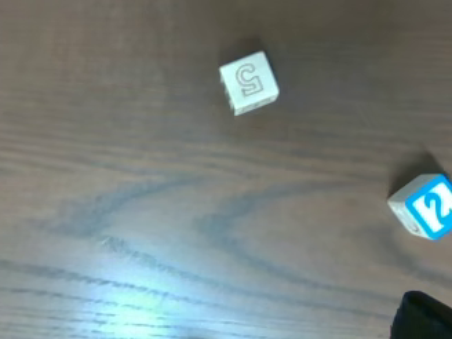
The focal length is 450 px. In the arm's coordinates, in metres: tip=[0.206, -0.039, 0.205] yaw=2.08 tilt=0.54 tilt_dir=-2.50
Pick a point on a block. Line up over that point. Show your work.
Block: pixel (248, 76)
Where the gripper would land: (205, 228)
Gap right in the picture ≈ 0.027 m
Gap up in the picture ≈ 0.098 m
Picture right, in the arm's axes = (cos(yaw), sin(yaw)) = (cos(2.08), sin(2.08)) = (-0.487, 0.873)
Picture up, in the arm's axes = (-sin(yaw), cos(yaw)) = (-0.873, -0.487)
Move = gap right × picture right + gap up × picture up = 0.027 × (-0.487, 0.873) + 0.098 × (-0.873, -0.487) = (-0.099, -0.024) m
Goal = tip + move = (0.206, -0.039) + (-0.099, -0.024) = (0.107, -0.063) m
Distance to move = √((-0.099)² + (-0.024)²) = 0.102 m
Lined up to begin with (within 0.02 m)? 0.102 ≥ 0.02, so no
